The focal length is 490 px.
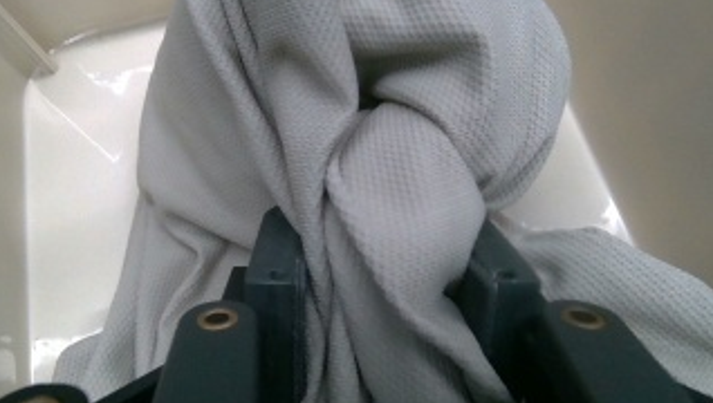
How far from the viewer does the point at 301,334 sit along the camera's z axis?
77 mm

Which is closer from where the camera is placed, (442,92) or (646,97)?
(442,92)

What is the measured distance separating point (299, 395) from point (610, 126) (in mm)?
124

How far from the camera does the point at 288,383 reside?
7.5 cm

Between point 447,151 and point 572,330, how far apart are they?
0.108 ft

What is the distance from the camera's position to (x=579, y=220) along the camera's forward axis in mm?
153

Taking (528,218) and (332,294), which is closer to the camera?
(332,294)

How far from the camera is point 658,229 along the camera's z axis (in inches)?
5.69

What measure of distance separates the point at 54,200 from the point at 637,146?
0.173m

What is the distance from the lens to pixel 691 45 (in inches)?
4.66

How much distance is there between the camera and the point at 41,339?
131mm

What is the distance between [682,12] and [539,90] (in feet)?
0.183

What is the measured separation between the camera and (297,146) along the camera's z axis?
8.0cm

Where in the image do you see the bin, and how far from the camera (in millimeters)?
(68,222), 142 millimeters

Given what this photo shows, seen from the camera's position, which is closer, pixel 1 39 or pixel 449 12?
pixel 449 12

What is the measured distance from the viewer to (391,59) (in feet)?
0.269

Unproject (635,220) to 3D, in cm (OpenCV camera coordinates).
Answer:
(8.2, 0.6, 15.0)

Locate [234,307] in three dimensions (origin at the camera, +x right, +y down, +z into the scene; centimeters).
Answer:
(-1.8, 1.6, 7.0)

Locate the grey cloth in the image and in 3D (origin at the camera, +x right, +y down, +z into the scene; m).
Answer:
(371, 113), at (0.002, -0.015, 0.085)
